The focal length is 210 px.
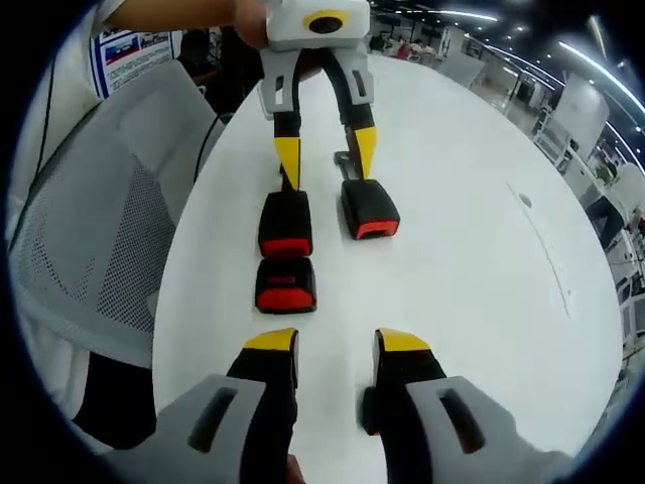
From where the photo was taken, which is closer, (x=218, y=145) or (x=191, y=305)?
(x=191, y=305)

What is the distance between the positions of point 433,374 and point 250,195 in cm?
26.8

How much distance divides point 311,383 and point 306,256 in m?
0.124

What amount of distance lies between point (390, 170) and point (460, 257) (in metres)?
0.164

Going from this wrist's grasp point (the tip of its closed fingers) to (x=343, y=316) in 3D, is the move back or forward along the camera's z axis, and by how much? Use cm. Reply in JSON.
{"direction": "forward", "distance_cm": 6.1}

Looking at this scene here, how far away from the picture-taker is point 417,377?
0.067m

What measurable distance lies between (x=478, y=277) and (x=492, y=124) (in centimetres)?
69.3

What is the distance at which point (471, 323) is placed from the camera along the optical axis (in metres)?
0.185

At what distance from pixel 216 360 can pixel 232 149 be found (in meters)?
0.321

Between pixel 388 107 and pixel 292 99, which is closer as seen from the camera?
pixel 292 99

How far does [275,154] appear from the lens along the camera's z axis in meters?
0.312

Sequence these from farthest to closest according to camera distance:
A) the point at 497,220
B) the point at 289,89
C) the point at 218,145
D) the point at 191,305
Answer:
the point at 218,145, the point at 497,220, the point at 191,305, the point at 289,89

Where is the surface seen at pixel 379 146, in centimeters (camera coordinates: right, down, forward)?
(8.8, -16.3, 33.7)

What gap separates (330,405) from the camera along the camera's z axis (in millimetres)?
140

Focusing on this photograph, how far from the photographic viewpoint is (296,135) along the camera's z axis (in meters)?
0.165

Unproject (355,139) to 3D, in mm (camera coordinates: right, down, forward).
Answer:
(25, -93, 179)

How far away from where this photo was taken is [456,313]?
0.630ft

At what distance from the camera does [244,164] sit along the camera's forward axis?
29.7cm

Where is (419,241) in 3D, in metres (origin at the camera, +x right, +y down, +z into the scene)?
(0.110, 0.000, 0.241)

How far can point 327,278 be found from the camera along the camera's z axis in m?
0.206

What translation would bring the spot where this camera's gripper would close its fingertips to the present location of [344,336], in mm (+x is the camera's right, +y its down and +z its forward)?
(10, 22, 51)

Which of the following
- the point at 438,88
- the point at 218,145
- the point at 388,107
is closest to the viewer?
the point at 218,145

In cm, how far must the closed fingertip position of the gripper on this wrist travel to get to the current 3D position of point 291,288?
5.6

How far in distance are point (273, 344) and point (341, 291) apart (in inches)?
4.52

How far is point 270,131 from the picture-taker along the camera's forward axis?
35.2 centimetres

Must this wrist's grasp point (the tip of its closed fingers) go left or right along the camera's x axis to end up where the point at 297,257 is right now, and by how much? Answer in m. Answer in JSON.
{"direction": "left", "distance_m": 0.032}

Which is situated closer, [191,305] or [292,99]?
[292,99]
